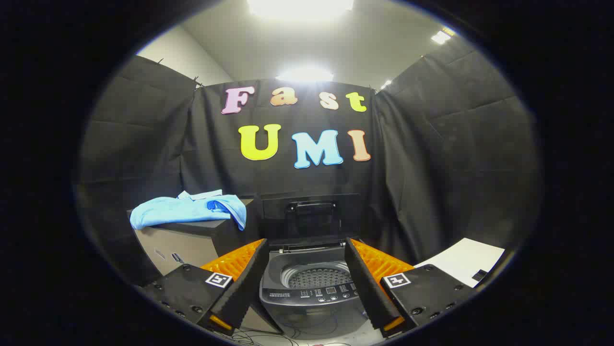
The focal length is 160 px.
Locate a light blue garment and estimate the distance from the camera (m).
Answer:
[189,210], 0.291 m

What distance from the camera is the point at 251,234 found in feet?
1.485

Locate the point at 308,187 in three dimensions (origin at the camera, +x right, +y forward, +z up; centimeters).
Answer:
(-2.1, 108.7, -6.4)

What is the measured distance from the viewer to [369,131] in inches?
47.75

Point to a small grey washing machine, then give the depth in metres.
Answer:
(309,283), 0.409 metres

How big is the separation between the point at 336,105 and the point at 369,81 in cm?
224.4

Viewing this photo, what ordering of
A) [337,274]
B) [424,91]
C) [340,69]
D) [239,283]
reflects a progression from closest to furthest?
[239,283]
[337,274]
[424,91]
[340,69]

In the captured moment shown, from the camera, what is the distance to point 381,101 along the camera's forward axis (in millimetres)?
1214

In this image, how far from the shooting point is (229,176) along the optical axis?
3.312 feet

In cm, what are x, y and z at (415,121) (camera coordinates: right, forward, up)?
(73.8, 86.4, 47.0)

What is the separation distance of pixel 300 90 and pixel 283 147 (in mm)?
649

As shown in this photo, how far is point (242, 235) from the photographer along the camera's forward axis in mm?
374

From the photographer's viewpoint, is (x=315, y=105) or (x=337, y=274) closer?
(x=337, y=274)

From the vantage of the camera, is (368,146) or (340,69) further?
(340,69)

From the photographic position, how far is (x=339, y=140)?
115.1cm

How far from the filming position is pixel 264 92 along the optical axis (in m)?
1.115

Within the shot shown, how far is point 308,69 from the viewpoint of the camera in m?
2.336

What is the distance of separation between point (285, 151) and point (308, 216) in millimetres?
697

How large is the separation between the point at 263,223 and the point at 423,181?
0.965m

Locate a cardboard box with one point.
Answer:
(184, 242)
